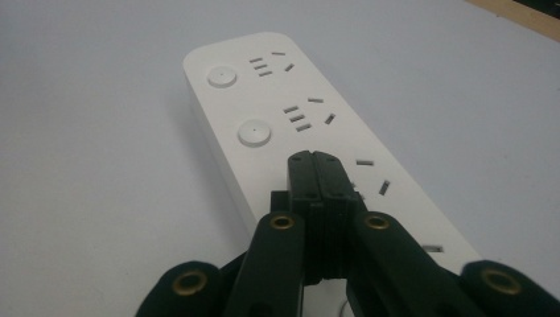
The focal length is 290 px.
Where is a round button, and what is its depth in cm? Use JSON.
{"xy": [254, 134], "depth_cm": 12.8}
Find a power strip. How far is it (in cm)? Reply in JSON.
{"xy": [272, 112], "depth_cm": 13.8}
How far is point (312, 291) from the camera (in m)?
0.08
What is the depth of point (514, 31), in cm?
24.8
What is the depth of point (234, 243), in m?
0.13
